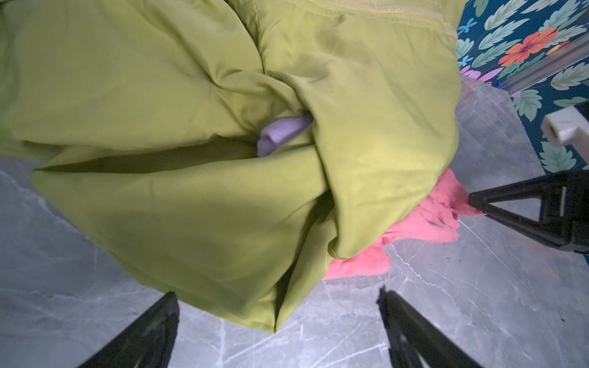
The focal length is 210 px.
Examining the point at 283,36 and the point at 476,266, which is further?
the point at 476,266

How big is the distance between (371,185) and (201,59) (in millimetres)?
128

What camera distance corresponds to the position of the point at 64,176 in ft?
0.360

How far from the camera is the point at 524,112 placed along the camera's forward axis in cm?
54.2

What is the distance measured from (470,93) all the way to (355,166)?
20.08 inches

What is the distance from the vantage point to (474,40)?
1.355ft

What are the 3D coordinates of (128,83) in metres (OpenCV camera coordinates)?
(-0.087, -0.054, 0.116)

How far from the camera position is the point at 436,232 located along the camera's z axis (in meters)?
0.233

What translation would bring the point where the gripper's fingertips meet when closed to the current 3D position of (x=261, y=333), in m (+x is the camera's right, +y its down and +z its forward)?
(-0.016, 0.061, 0.073)

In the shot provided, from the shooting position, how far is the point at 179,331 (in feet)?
0.486

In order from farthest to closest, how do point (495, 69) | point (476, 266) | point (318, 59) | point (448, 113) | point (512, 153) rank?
point (495, 69) > point (512, 153) > point (476, 266) > point (448, 113) > point (318, 59)

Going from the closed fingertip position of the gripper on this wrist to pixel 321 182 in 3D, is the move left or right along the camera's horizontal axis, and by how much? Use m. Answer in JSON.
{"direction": "right", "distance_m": 0.024}

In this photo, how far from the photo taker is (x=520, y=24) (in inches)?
15.51

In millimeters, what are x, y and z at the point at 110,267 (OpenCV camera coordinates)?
(-121, 53, 144)

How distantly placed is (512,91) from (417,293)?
0.660 metres

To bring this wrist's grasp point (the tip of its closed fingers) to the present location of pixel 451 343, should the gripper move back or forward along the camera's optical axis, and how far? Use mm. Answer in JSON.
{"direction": "back", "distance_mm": 32}

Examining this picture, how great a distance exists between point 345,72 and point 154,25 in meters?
0.121

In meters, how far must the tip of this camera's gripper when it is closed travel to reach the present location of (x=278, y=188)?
0.056

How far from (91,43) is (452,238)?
14.52 inches

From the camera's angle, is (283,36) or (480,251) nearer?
(283,36)

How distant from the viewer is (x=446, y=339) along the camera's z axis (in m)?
0.064

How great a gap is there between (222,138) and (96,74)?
0.072m

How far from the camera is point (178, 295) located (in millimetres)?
125

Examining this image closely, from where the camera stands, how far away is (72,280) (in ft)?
0.444

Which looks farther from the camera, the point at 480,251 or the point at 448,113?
the point at 480,251

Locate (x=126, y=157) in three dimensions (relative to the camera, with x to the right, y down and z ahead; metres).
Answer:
(-0.100, -0.018, 0.132)

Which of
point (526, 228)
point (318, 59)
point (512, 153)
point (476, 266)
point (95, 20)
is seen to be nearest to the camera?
point (95, 20)
